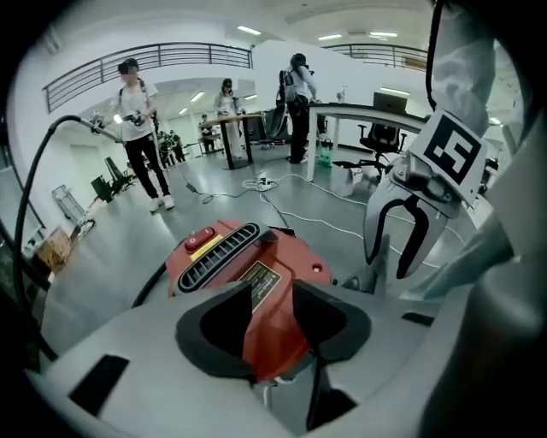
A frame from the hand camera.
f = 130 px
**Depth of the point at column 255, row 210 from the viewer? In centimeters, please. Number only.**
102.3

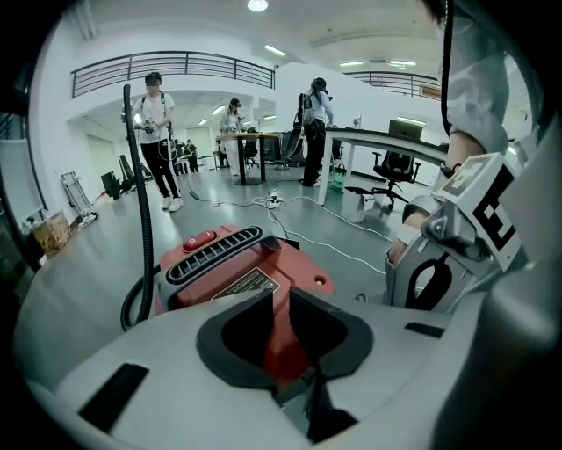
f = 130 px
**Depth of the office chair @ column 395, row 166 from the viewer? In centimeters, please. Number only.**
153.0

